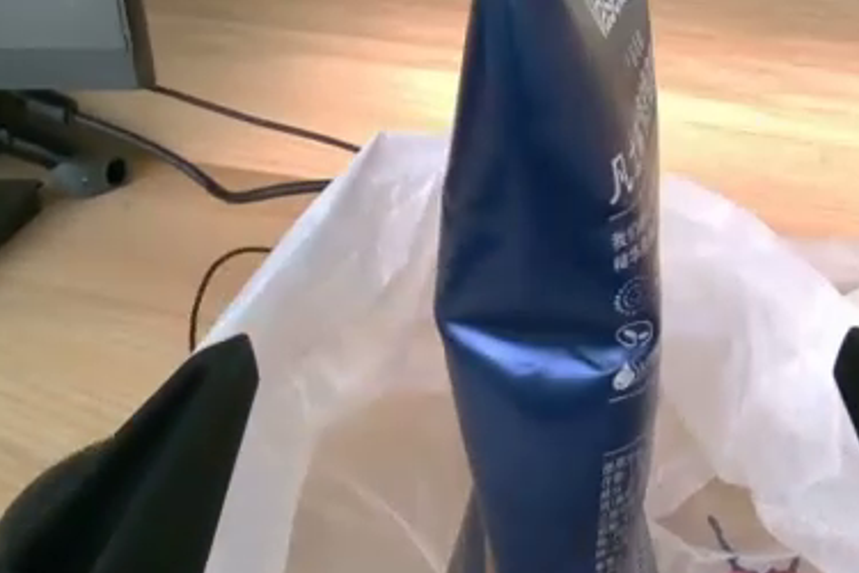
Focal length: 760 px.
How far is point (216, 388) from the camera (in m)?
0.104
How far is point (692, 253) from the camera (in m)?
0.230
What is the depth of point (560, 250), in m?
0.097
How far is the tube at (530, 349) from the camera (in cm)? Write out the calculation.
Physical span ~ 3.1 cm
Edges: (445, 349), (658, 349)
Span in the image = 658 - 445 = 213 px
Distance = focal length * physical span / span in the image = 760 * 3.1 / 213 = 11.1 cm
